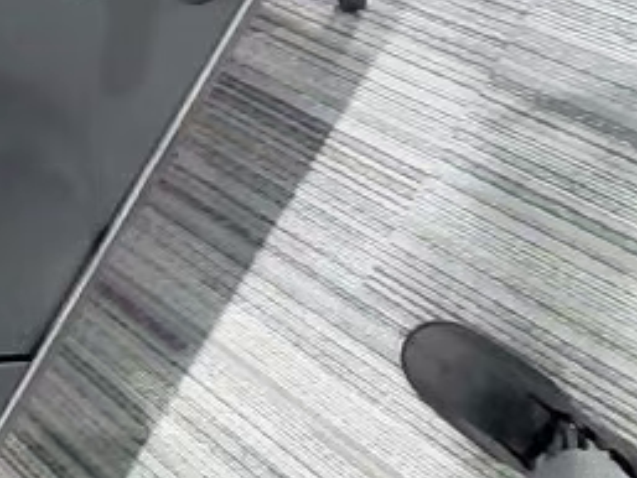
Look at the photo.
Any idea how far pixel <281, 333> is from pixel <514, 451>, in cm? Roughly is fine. The actual distance between pixel <281, 333> and pixel <514, 451> is close to 19 centimetres.
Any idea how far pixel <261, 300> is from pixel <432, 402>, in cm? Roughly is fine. The actual distance between pixel <261, 300> and pixel <432, 402> is close to 15 centimetres.
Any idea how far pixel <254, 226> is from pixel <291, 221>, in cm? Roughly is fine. The actual distance between pixel <254, 226> and pixel <291, 221> is close to 3 centimetres.
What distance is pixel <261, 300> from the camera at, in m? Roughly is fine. The distance from the camera to pixel <261, 300> is 0.68 metres.
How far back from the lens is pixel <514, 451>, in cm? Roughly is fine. The distance between the lens and pixel <514, 451> is 59 centimetres.
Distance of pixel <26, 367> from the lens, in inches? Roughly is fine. From where the picture was taken, pixel <26, 367> is about 18 inches away.
